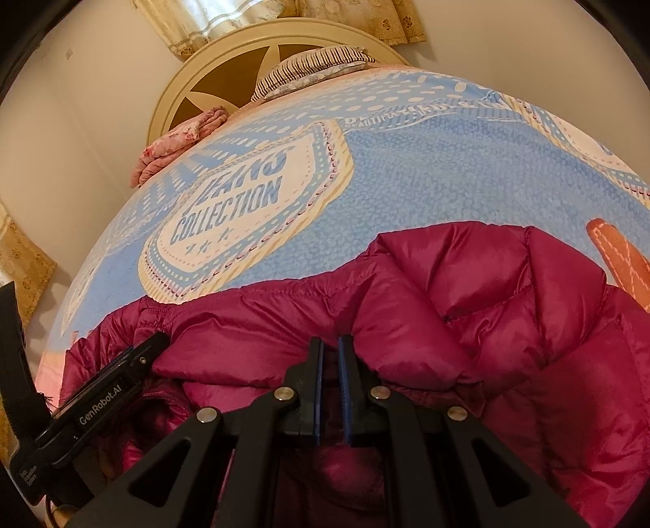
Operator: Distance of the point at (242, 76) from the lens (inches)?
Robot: Around 40.2 in
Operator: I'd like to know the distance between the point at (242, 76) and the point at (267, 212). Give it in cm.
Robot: Around 143.1 cm
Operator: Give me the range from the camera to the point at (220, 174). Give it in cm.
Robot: Around 36.2 cm
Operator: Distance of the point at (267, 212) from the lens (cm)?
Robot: Around 22.0 cm
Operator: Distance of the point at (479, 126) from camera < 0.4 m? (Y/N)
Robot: Y
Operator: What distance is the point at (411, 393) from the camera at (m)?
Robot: Around 0.078 m
